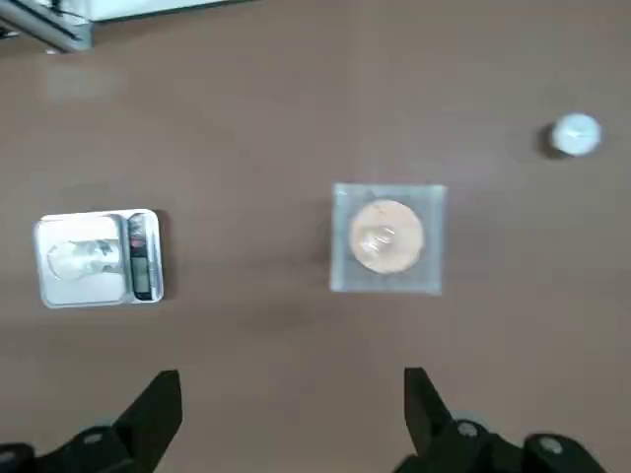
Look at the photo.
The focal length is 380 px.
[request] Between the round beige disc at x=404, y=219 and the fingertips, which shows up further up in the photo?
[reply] the round beige disc at x=404, y=219
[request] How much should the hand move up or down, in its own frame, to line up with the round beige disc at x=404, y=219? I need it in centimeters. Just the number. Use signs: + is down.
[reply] -4.3
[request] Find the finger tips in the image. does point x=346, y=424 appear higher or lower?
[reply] lower
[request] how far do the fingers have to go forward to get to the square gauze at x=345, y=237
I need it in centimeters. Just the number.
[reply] 29.7
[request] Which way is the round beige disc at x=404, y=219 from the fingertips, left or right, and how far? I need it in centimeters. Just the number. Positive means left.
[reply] -10.7
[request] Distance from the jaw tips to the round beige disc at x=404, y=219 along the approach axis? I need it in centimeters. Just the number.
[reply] 28.5
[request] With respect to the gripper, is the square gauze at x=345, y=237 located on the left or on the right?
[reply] right
